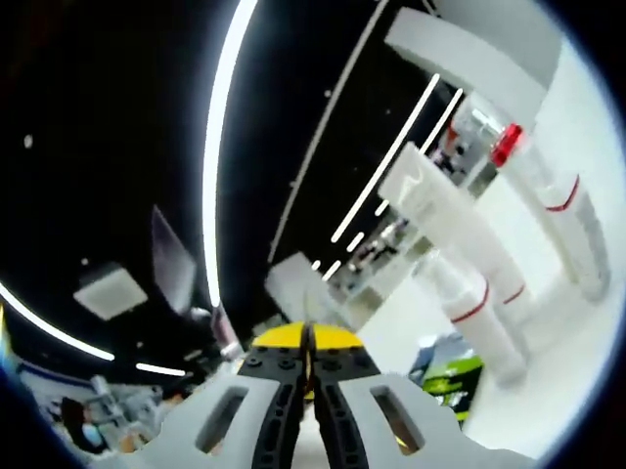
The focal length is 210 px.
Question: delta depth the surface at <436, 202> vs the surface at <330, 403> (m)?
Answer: Roughly 0.09 metres farther from the camera.

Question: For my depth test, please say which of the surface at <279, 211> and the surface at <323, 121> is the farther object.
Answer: I think the surface at <279, 211>.

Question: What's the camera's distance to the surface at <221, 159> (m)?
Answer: It's 2.17 metres away.

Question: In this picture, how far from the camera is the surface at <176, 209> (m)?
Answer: Somewhere near 2.13 metres.

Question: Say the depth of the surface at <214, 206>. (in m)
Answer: I'd estimate 2.19 metres.

